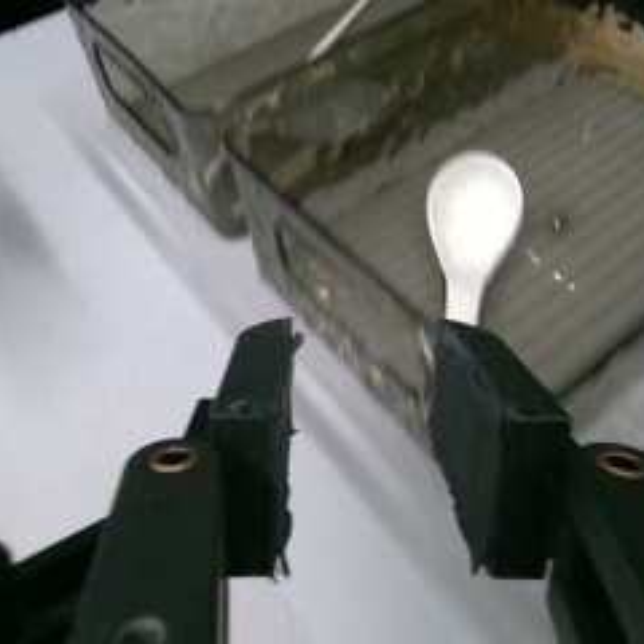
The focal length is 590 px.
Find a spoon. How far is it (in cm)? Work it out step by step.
Pixel: (473, 189)
Edges: (433, 237), (513, 237)
Size in pixels = 513 - 433 = 80 px
Actual size: about 3.6 cm
Depth = focal length * actual size / size in pixels = 590 * 3.6 / 80 = 26.6 cm
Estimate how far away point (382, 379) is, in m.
0.220
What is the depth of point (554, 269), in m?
0.264
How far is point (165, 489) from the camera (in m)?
0.063
